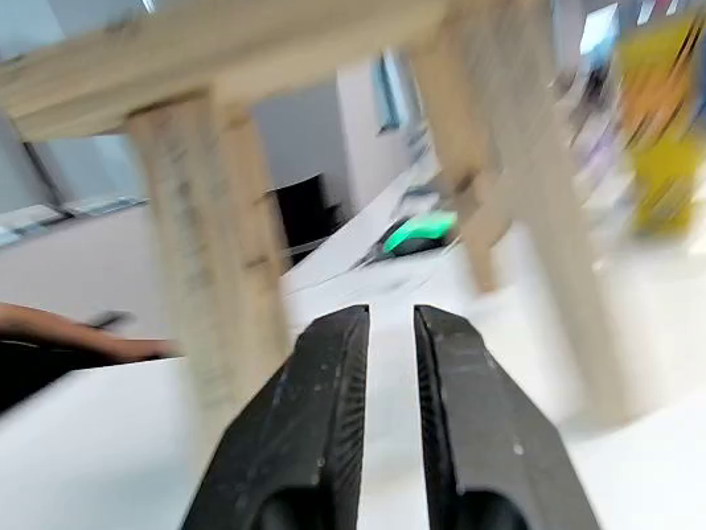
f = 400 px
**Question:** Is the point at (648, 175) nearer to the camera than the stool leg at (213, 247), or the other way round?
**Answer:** The stool leg at (213, 247)

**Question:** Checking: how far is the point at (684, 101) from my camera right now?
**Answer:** 35.1 cm

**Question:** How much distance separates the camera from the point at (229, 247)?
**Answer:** 17.3 cm

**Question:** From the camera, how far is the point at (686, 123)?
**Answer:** 35.7 cm

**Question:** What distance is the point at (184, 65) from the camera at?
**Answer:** 15.4 cm

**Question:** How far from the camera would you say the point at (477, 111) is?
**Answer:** 16.9 cm

